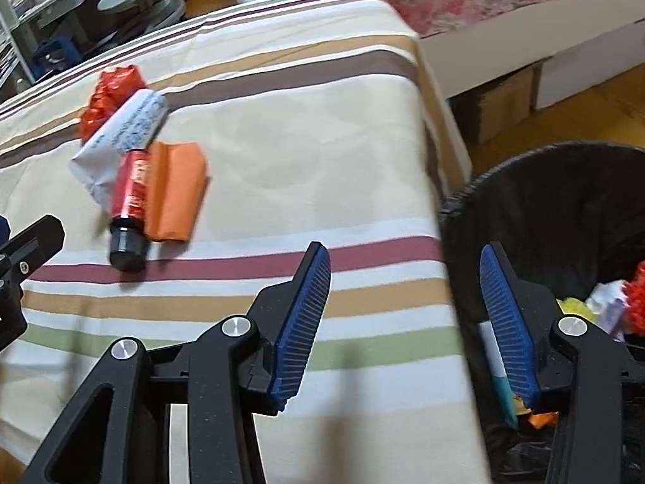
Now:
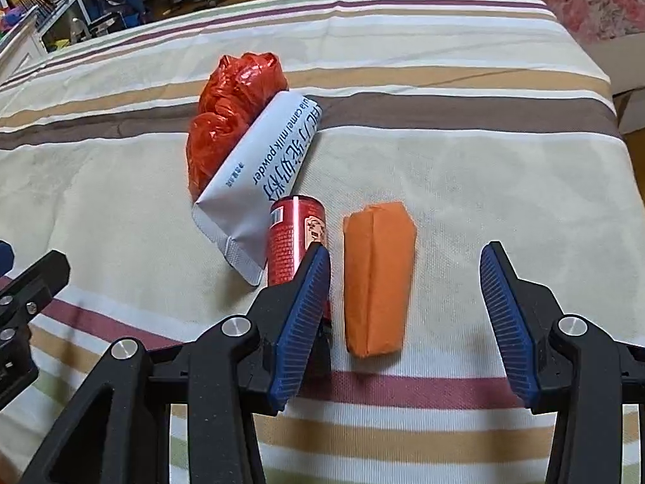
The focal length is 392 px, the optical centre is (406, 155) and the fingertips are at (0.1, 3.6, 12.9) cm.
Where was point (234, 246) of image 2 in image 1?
[99, 190]
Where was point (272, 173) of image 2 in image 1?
[124, 140]
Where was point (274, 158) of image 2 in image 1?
[126, 131]
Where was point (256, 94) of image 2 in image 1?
[121, 93]
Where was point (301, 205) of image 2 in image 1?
[134, 154]
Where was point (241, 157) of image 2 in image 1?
[103, 131]
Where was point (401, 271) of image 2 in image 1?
[189, 186]
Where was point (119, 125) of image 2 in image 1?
[47, 143]
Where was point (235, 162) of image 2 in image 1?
[99, 134]
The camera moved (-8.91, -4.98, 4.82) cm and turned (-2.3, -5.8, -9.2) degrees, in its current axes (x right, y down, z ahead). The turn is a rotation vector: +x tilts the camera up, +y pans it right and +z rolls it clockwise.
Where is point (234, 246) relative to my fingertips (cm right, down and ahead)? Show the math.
Match in image 1: (99, 190)
Lens distortion: too large to triangulate
Depth by eye ≈ 13.8 cm
Right of the camera ≈ -6.6 cm
Down from the camera ≈ 3.5 cm
Offset = (right, down, depth) − fingertips = (-6.6, 3.5, 13.8) − (0.1, 3.6, 12.9) = (-6.7, -0.1, 0.9) cm
Between the fingers? no
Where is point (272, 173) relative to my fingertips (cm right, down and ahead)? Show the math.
Match in image 1: (124, 140)
Lens distortion: too large to triangulate
Depth by eye ≈ 16.0 cm
Right of the camera ≈ -5.7 cm
Down from the camera ≈ 0.7 cm
Offset = (right, down, depth) − fingertips = (-5.7, 0.7, 16.0) − (0.1, 3.6, 12.9) = (-5.8, -2.9, 3.1) cm
Between the fingers? no
